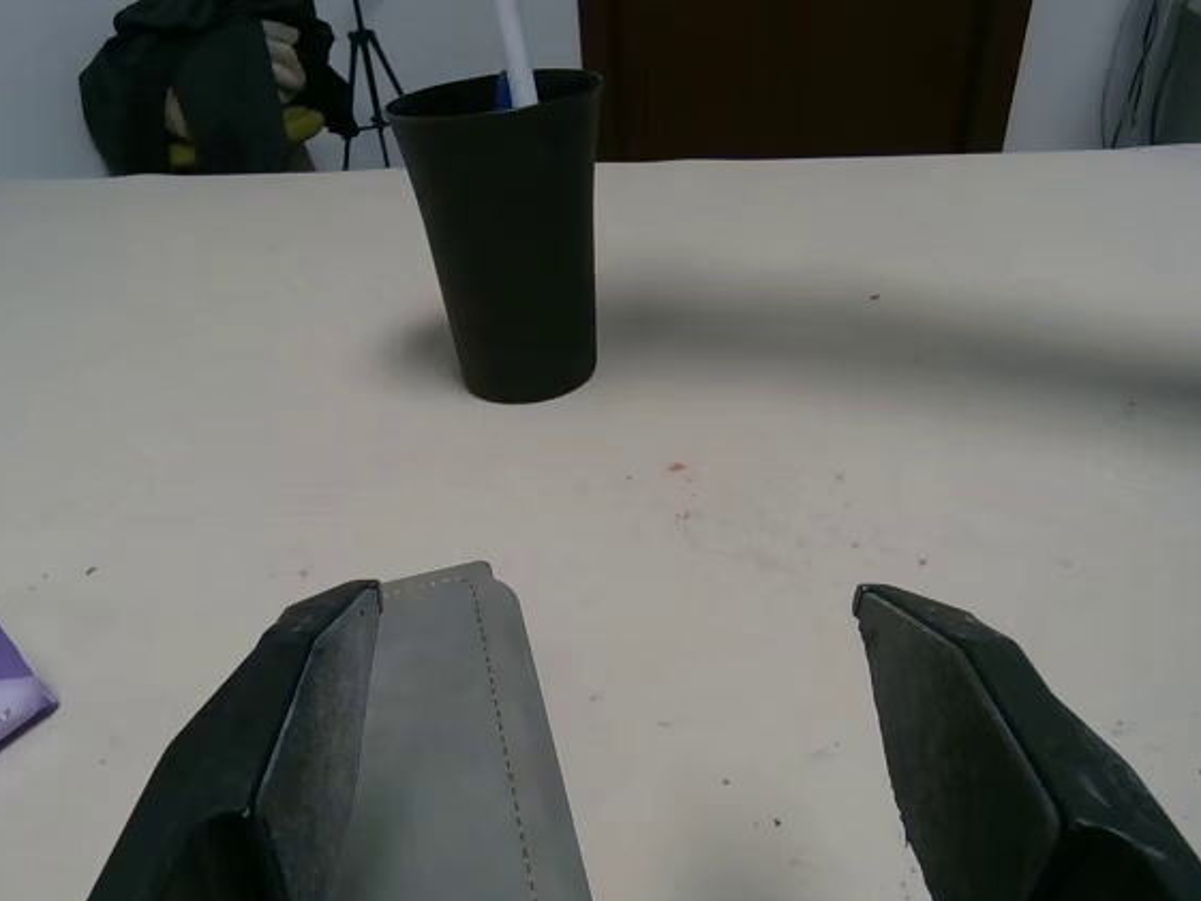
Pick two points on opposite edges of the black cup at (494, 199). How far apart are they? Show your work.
True size: about 13.3 cm
Opposite edges: (494, 78), (494, 401)
Apparent size = 401 - 78 = 323 px
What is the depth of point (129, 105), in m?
1.534
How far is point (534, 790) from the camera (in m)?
0.173
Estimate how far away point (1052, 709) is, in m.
0.085
